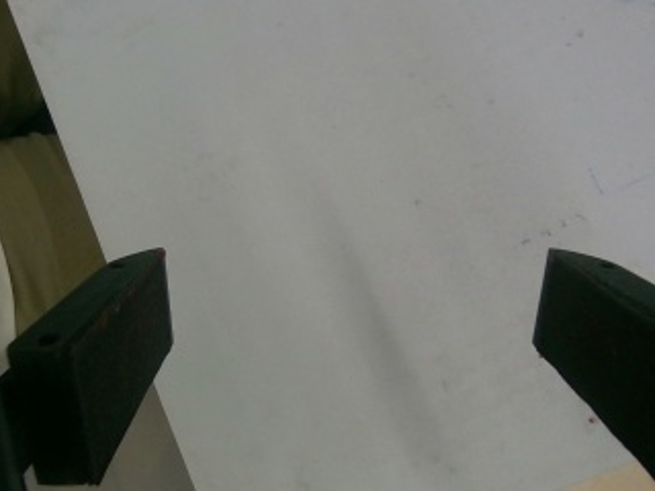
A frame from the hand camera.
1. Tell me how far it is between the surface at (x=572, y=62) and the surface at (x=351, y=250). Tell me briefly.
Estimated: 5.9 inches.
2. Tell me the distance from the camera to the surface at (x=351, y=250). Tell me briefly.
Close to 9.1 inches.
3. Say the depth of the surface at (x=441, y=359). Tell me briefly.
8.8 inches, roughly.
